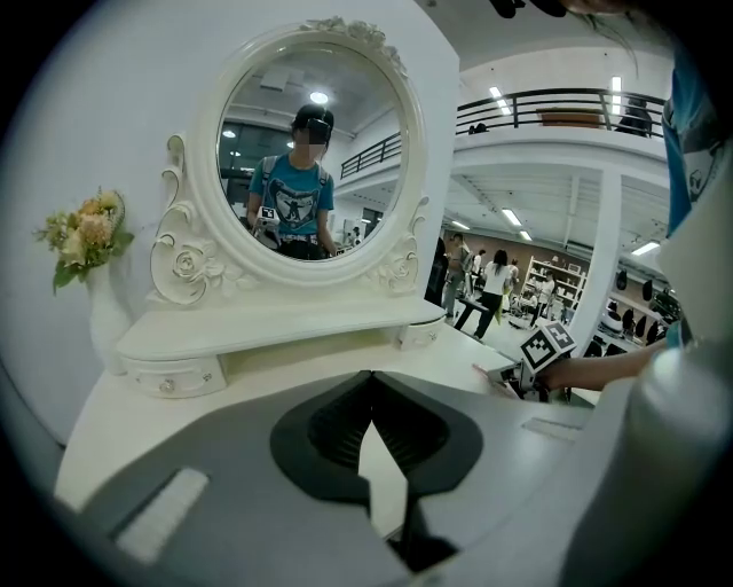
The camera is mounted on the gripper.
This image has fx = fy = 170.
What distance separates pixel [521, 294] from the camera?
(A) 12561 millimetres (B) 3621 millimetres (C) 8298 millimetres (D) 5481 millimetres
(B) 3621 millimetres
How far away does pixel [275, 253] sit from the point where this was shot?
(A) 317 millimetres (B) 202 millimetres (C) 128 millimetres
(A) 317 millimetres
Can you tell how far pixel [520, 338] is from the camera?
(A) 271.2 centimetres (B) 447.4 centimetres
(A) 271.2 centimetres
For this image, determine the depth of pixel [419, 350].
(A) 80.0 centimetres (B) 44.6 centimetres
(B) 44.6 centimetres
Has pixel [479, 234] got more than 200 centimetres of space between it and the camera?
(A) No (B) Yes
(B) Yes
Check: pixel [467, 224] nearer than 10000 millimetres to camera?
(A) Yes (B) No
(A) Yes
